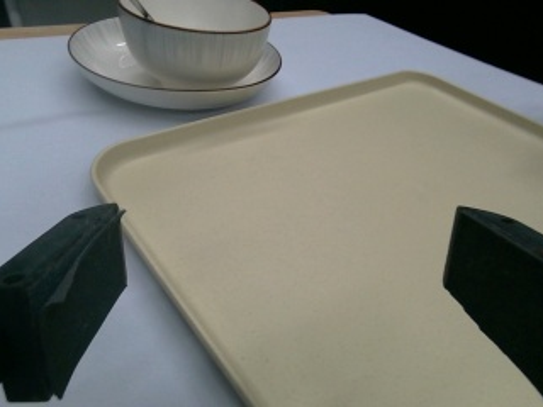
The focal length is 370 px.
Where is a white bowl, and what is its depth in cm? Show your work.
Location: (197, 46)
Edge pixels: (128, 43), (265, 43)
Span in pixels = 265 - 128 = 137 px
Actual span ~ 10.0 cm
Depth = focal length * actual span / span in pixels = 370 * 10.0 / 137 = 27.0 cm
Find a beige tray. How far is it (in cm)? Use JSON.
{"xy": [291, 199], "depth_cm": 23.5}
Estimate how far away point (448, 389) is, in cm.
15.7
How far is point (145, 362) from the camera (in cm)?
14.8
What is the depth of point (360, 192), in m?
0.250
